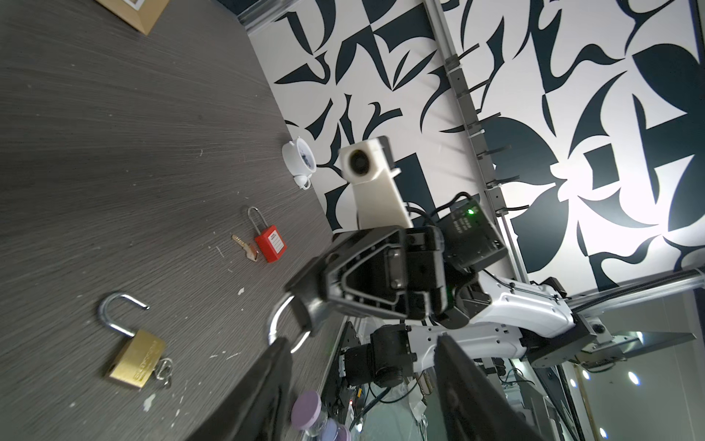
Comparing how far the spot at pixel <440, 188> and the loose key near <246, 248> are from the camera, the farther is the spot at pixel <440, 188>.
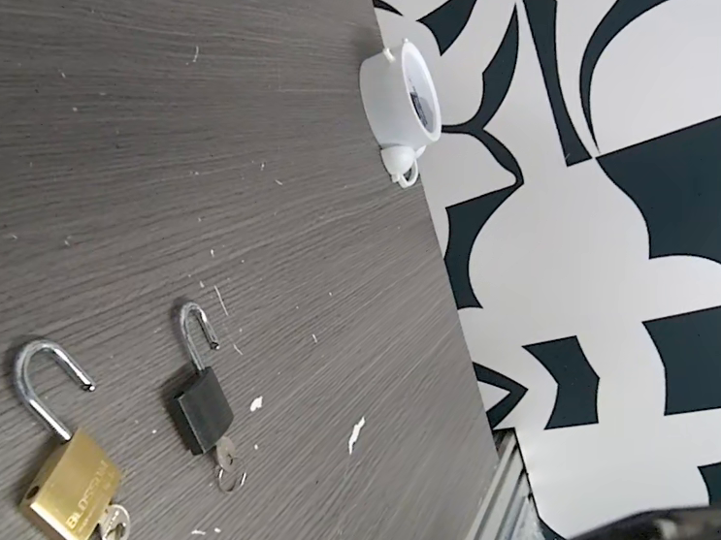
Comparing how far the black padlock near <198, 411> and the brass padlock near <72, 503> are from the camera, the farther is the black padlock.
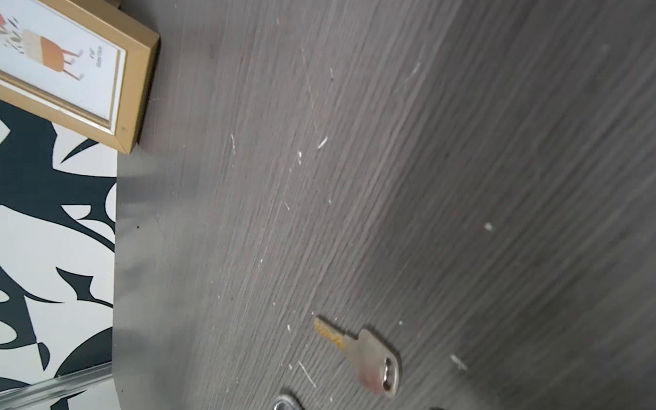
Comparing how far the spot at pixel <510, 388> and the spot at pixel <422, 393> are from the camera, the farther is the spot at pixel <422, 393>.
